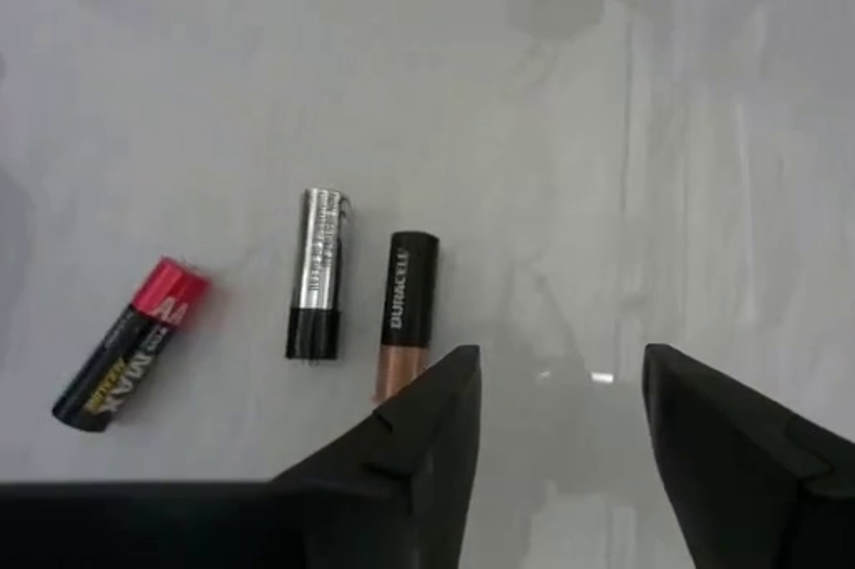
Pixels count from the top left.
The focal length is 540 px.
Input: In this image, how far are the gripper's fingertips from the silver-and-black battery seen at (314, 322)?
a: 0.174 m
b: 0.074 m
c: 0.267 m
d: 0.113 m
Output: b
